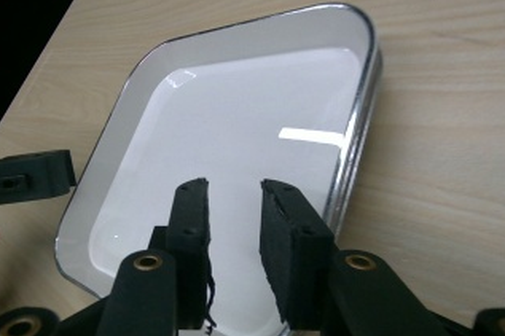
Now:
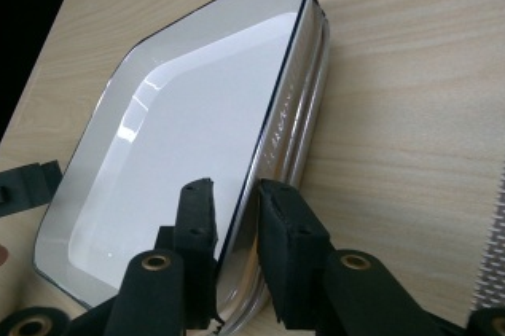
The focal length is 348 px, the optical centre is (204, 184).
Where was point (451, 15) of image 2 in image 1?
[495, 64]
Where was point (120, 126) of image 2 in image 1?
[138, 125]
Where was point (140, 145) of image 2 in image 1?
[161, 147]
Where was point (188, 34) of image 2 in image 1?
[224, 43]
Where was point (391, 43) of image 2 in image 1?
[432, 83]
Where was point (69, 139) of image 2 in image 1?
[79, 129]
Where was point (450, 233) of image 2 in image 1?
[482, 273]
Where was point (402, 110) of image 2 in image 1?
[440, 149]
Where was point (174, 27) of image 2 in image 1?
[210, 35]
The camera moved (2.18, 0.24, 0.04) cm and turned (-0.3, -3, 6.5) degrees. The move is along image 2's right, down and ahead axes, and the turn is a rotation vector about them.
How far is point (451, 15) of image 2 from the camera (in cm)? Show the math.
Same point in image 1: (495, 64)
Lens distortion: small
With the camera's turn undone = (495, 64) rotated by (0.3, 3, -6.5) degrees = (511, 22)
Disparity in x = 511 - 451 = 60 px
Pixels from centre = 511 - 204 = 307 px
Depth = (focal length × move right - pixels from centre × move ahead) / disparity = (348 × 2.18 - 307 × 0.04) / 60 = (758.64 - 12.28) / 60 = 746.36 / 60 = 12.4 cm
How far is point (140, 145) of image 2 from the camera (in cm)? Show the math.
Same point in image 1: (161, 147)
Lens distortion: small
With the camera's turn undone = (161, 147) rotated by (0.3, 3, -6.5) degrees = (175, 149)
Disparity in x = 175 - 140 = 35 px
Pixels from centre = 175 - 204 = -29 px
Depth = (focal length × move right - pixels from centre × move ahead) / disparity = (348 × 2.18 - (-29) × 0.04) / 35 = (758.64 - (-1.16)) / 35 = 759.8 / 35 = 21.7 cm
